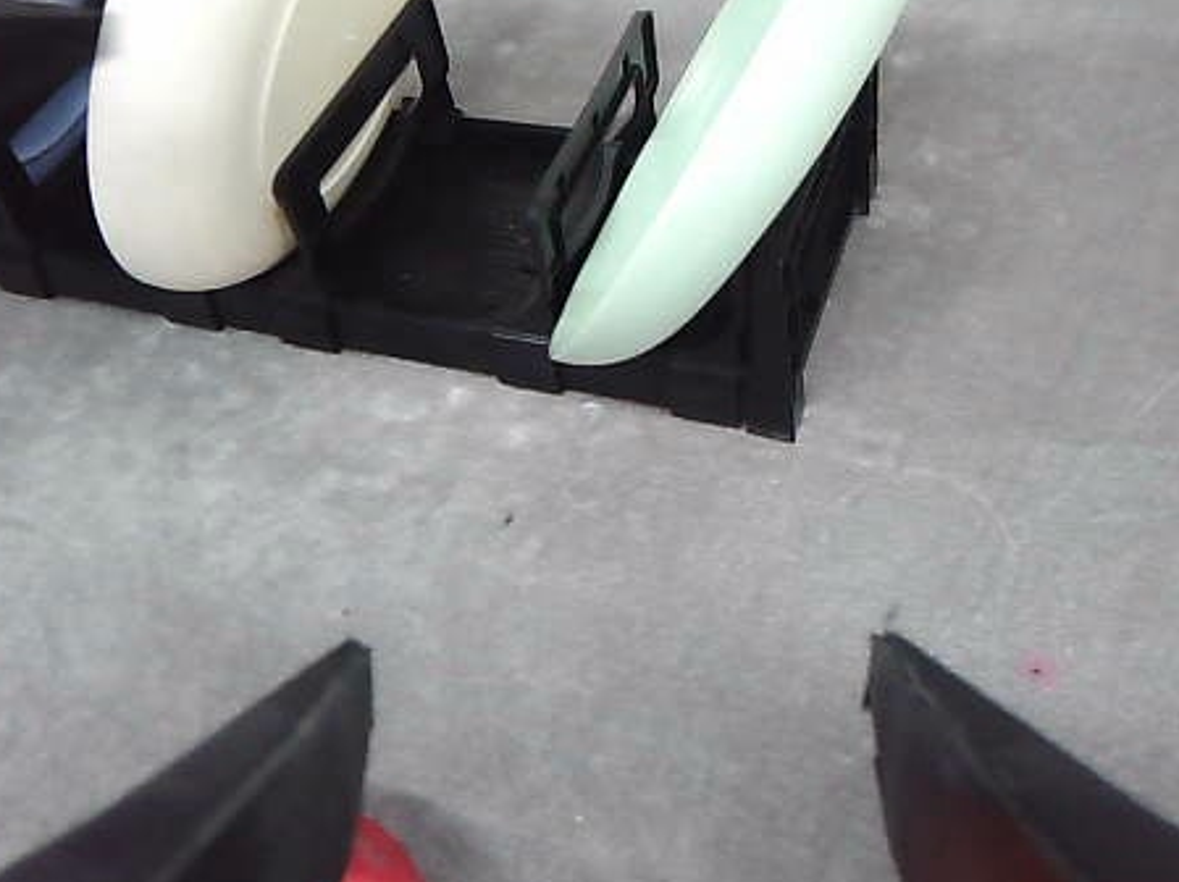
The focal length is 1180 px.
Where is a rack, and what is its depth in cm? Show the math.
Pixel: (445, 263)
Opposite edges: (332, 351), (394, 21)
Size in the image = sqrt((394 - 332)^2 + (351 - 21)^2) = 336 px
Real size ≈ 11.7 cm
Distance from the camera = focal length * real size / size in the image = 1180 * 11.7 / 336 = 41.1 cm
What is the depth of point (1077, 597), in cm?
32.0
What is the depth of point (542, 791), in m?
0.309
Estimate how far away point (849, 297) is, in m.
0.401
